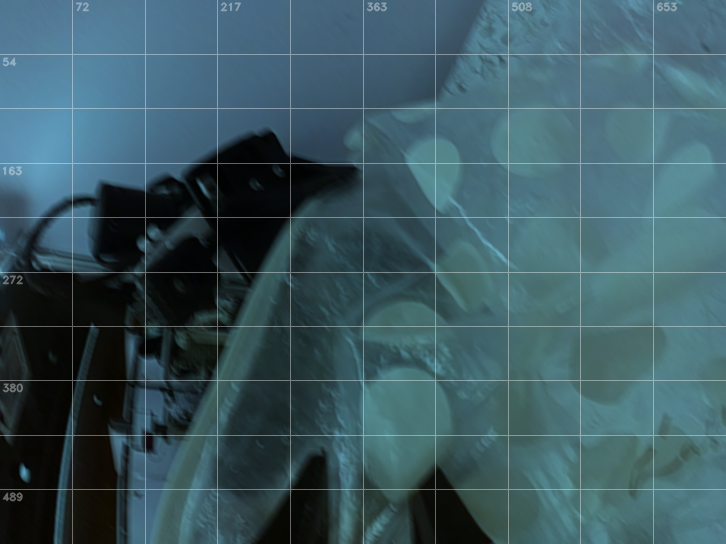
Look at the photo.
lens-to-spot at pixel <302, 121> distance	664 mm
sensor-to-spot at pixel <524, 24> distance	470 mm
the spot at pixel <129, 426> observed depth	3014 mm
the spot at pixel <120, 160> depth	590 mm
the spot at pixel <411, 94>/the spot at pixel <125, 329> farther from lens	the spot at pixel <125, 329>
